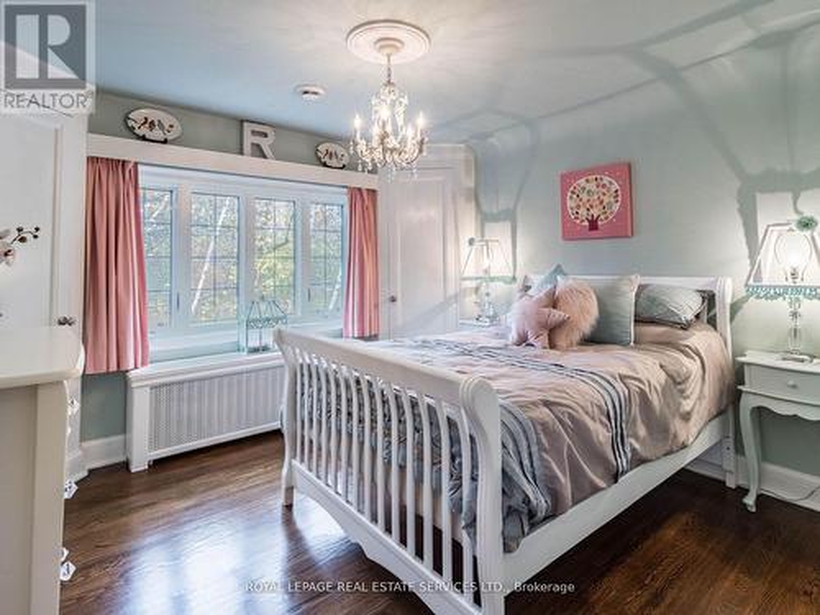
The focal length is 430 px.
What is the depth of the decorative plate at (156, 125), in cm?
295.1
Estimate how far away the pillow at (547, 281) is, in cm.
325.6
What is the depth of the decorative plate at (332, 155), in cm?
382.9
